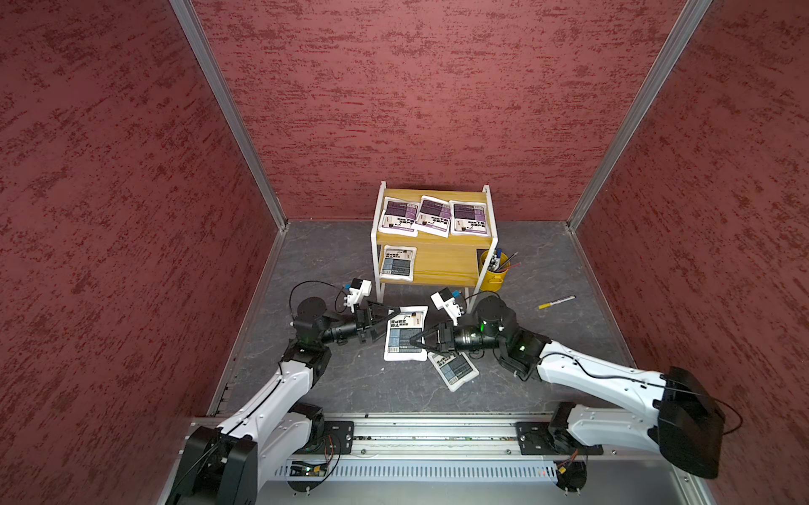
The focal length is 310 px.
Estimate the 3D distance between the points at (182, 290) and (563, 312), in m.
1.08
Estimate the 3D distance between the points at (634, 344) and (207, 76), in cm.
145.1
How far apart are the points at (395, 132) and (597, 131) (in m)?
0.65
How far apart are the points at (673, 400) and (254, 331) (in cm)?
101.2
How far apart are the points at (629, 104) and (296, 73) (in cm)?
96.4
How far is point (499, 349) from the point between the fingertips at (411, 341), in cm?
19.4
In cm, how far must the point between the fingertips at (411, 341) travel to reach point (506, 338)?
21.2
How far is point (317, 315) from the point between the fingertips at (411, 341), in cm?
21.4
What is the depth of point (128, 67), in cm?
59.7
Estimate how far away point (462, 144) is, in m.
1.00
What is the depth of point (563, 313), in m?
0.99
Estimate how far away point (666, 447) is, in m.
0.44
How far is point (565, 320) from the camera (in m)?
0.97
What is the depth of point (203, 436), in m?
0.42
